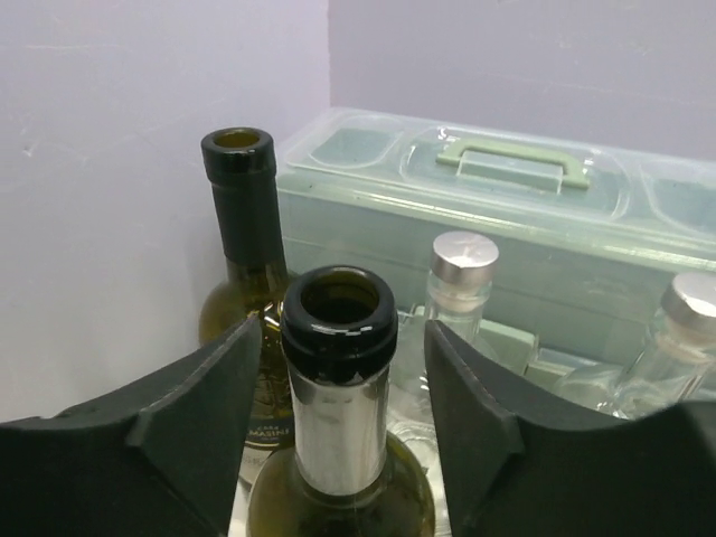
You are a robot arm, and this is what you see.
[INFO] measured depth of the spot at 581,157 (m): 0.38
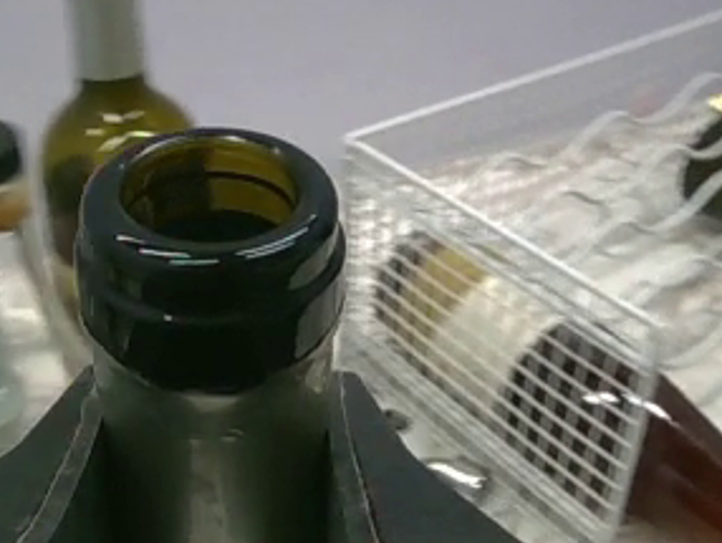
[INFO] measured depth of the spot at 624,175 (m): 0.81
